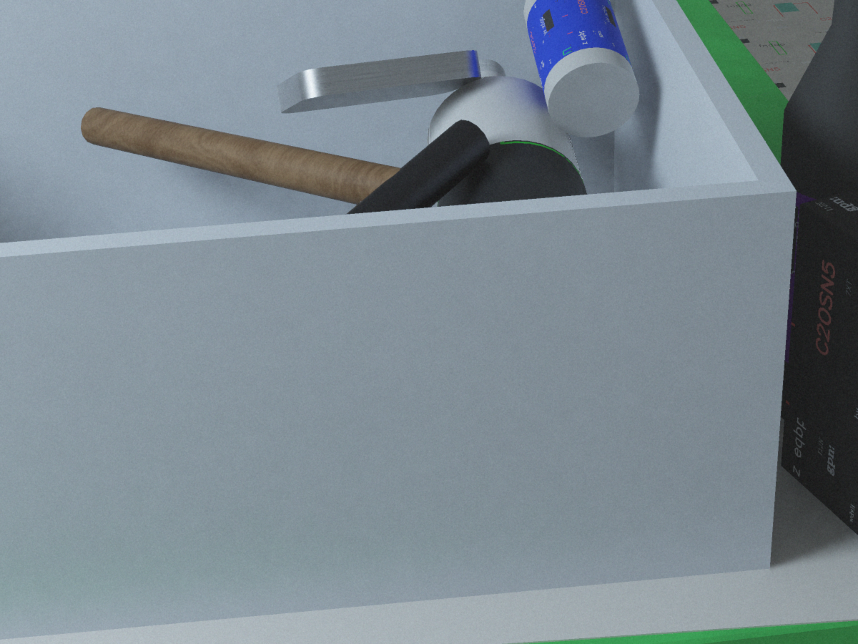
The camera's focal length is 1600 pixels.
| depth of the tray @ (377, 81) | 93.7 centimetres |
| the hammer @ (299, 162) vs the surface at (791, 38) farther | the surface at (791, 38) |
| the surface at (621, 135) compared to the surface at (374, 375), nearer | the surface at (374, 375) |
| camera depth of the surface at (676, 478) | 80.6 centimetres |
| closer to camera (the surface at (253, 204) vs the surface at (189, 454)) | the surface at (189, 454) |
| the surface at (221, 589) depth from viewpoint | 82.0 centimetres |
